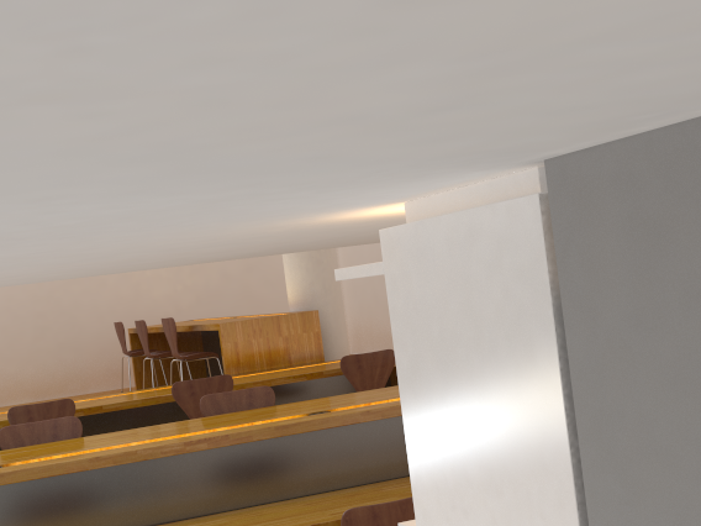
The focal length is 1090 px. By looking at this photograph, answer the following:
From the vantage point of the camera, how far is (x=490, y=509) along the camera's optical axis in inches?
45.7

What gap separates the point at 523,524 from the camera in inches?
43.4

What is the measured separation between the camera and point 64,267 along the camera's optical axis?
180cm

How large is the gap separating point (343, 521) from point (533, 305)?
2824 mm

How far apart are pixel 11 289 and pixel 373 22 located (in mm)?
10800

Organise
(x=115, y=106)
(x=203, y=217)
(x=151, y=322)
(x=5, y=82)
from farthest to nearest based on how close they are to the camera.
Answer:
(x=151, y=322)
(x=203, y=217)
(x=115, y=106)
(x=5, y=82)

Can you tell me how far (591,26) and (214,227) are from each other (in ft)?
2.99

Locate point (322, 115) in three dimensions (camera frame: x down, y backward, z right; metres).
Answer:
(-0.08, -0.57, -0.01)

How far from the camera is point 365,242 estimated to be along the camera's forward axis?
2524 mm

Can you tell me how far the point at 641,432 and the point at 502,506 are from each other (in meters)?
0.26

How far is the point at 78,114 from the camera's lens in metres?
0.47

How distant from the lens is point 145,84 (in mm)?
425

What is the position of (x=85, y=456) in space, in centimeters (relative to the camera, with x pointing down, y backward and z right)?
(76, -422, -104)

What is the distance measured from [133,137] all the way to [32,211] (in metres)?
0.32

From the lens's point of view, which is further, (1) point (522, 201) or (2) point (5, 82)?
(1) point (522, 201)

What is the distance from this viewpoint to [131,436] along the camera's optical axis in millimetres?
4707

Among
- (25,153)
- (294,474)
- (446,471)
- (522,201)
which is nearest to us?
(25,153)

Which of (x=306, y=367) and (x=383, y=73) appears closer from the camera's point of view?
(x=383, y=73)

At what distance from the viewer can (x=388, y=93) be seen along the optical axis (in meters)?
0.53

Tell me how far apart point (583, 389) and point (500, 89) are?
48cm

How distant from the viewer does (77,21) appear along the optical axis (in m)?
0.32

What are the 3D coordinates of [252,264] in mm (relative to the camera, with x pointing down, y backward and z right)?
(20, -11656, -1048)

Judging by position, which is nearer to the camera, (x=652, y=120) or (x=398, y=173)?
(x=652, y=120)
